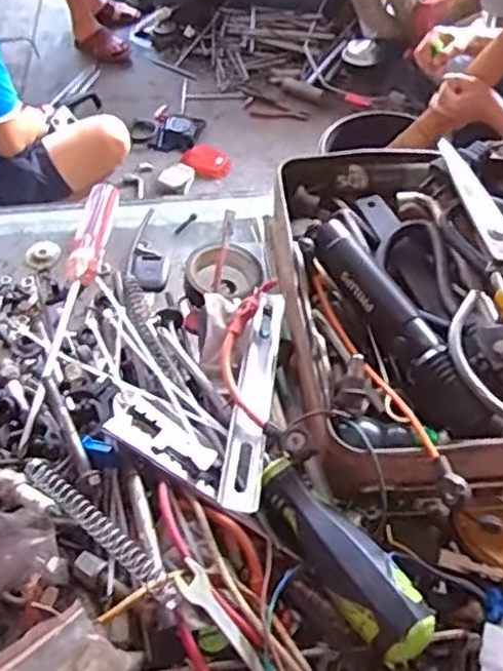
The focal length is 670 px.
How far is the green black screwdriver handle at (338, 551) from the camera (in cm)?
33.3
